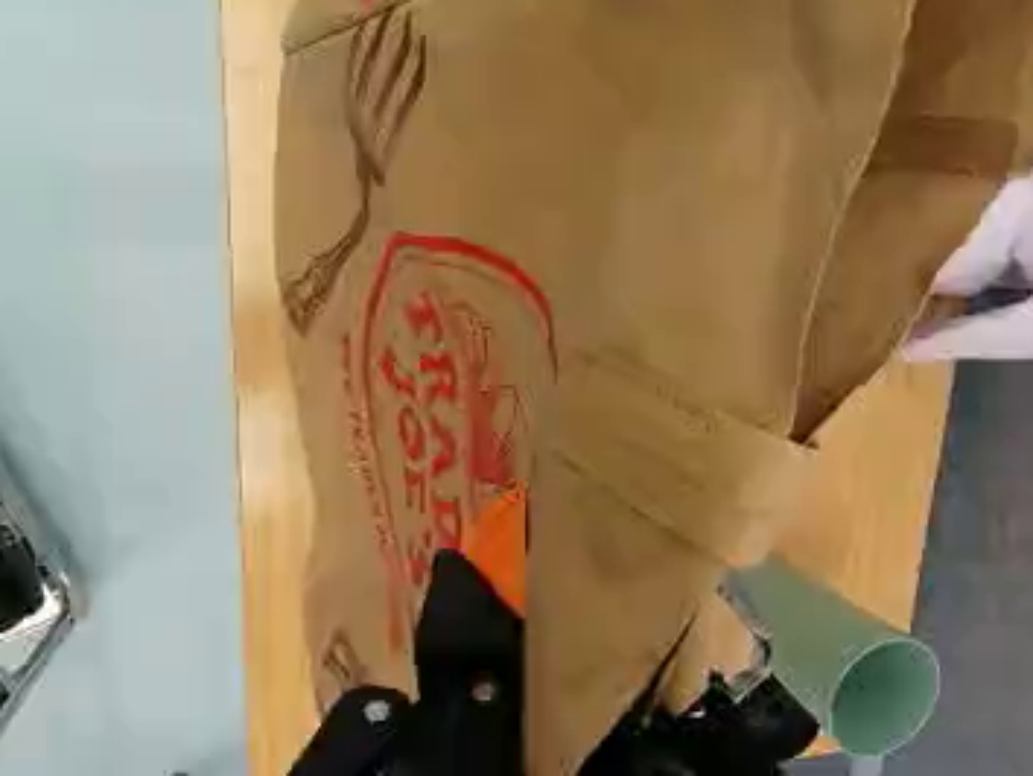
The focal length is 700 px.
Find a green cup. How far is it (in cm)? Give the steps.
Pixel: (900, 675)
Edges: (797, 698), (852, 605)
Apparent size = √((852 − 797)² + (698 − 605)²) = 108 px
True size ≈ 7.4 cm
Distance = focal length × true size / apparent size = 700 × 7.4 / 108 = 48.0 cm
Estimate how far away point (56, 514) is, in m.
1.101
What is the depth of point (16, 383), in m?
1.044
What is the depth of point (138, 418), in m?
1.102
